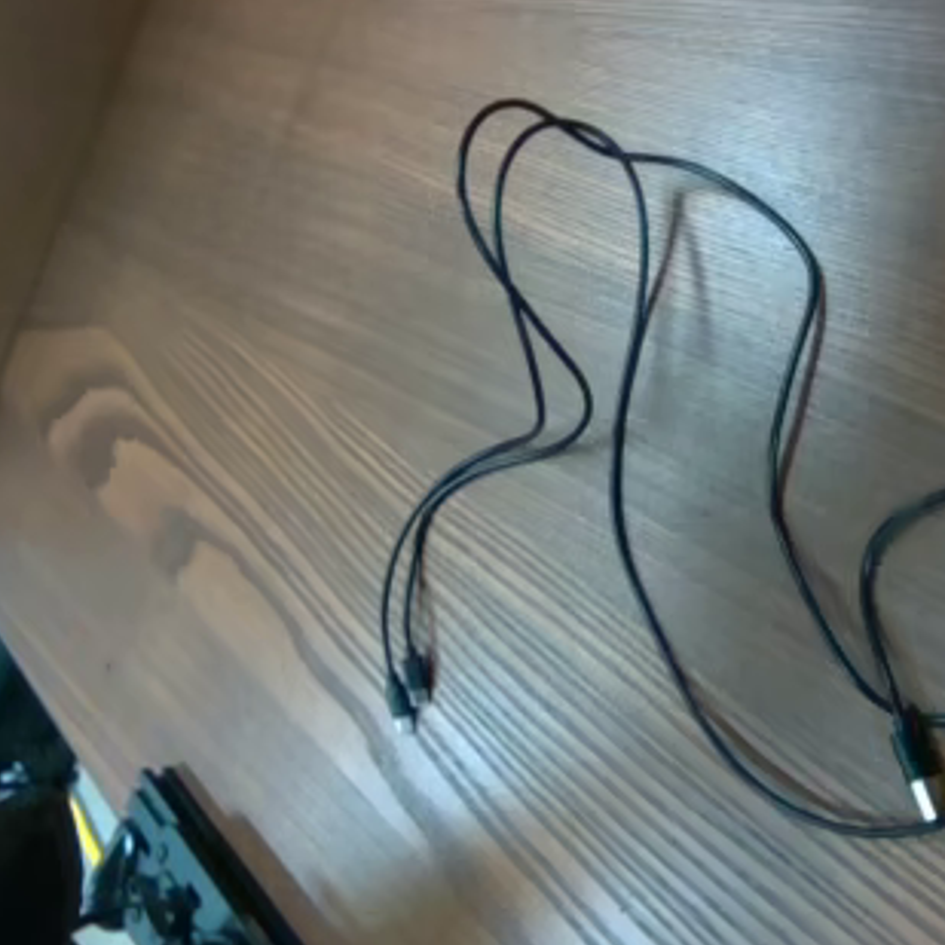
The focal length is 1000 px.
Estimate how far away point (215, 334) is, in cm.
61.5
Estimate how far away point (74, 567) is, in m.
0.68
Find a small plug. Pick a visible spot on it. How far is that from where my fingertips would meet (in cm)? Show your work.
Where the fingertips would meet: at (563, 842), depth ~ 9.5 cm
Small plug: at (919, 756), depth ~ 31.4 cm
Forward = object depth - fingertip depth = 31.4 - 9.5 = 21.9 cm
Right of the fingertips ~ 11.3 cm
Down from the fingertips ~ 5.4 cm
Distance = sqrt(forward**2 + right**2 + down**2) = sqrt(21.9**2 + 11.3**2 + 5.4**2) = 25.2 cm
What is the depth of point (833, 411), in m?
0.36
